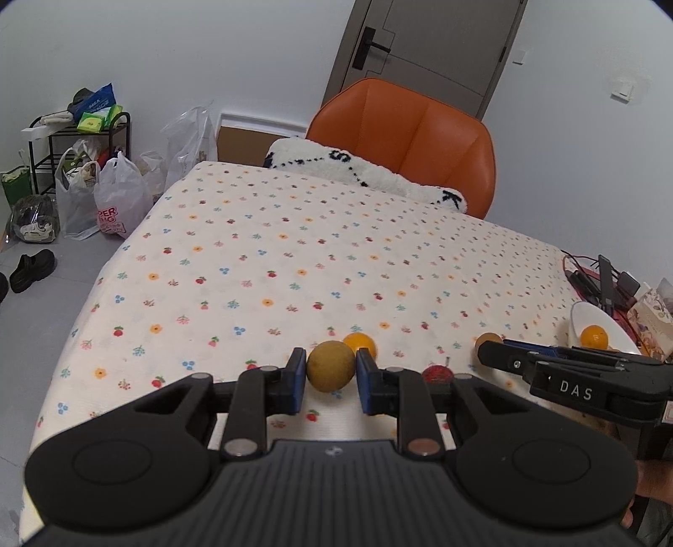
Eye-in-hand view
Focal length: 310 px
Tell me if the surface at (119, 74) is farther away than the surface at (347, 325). yes
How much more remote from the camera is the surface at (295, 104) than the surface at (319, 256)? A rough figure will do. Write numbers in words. one hundred ten centimetres
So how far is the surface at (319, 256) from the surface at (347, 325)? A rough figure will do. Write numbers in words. eight centimetres
